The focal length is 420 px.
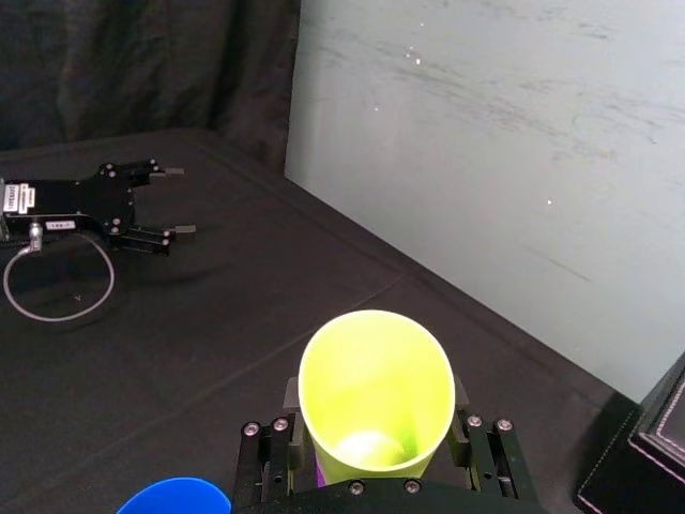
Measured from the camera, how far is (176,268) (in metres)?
0.49

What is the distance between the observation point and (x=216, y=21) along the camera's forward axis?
76.0cm

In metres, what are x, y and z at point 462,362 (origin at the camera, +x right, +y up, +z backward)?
(0.117, -0.100, -0.426)

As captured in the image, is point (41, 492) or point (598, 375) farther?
point (598, 375)

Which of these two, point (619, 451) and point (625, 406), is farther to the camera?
point (625, 406)

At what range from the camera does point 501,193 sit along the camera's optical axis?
28.45 inches

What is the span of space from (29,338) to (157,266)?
0.14m

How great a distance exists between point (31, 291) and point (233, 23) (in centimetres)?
60.9

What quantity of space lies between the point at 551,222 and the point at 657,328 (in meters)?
0.21

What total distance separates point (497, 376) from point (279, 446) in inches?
12.68

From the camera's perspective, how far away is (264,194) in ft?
2.17

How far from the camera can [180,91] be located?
31.23 inches

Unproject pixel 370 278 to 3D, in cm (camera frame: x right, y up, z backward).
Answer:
(2.9, -1.9, -51.8)

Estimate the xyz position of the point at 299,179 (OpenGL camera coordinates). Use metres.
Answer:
(-0.131, 0.232, -1.161)

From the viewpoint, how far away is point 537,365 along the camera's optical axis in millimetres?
434

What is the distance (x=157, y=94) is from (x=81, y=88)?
0.400ft

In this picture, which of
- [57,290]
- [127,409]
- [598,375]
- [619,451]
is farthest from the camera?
[598,375]

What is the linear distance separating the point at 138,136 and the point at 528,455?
2.610 ft

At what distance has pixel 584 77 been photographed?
577 mm

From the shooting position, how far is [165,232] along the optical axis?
38.4 cm

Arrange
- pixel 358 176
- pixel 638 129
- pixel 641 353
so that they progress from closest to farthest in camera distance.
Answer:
pixel 638 129 → pixel 641 353 → pixel 358 176

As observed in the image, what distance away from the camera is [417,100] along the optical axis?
0.79 metres

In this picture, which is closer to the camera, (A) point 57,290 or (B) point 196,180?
(A) point 57,290
